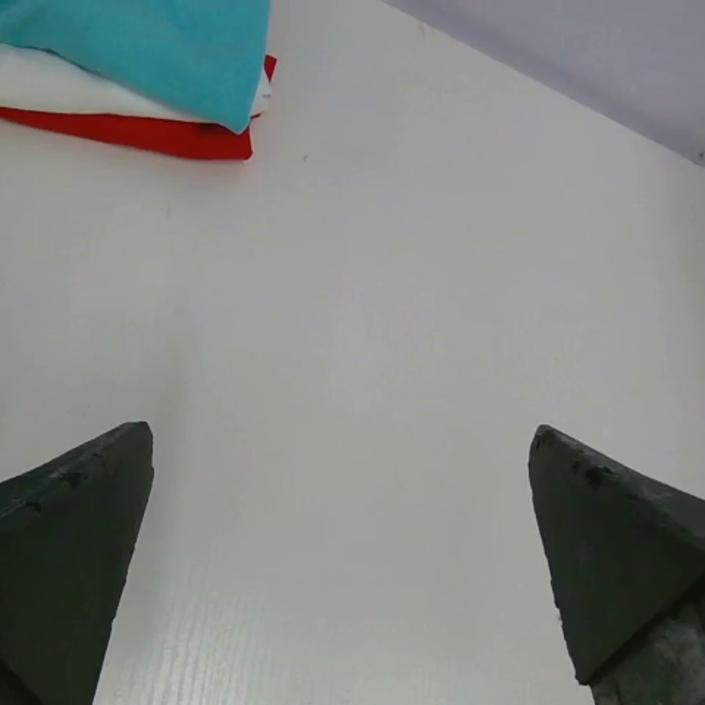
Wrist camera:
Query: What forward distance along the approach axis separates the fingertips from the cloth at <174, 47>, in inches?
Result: 11.2 inches
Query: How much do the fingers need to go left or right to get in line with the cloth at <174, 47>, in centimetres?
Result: left: 9.6 centimetres
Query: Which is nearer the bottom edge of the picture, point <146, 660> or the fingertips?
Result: point <146, 660>
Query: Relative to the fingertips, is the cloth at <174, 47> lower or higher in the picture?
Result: higher
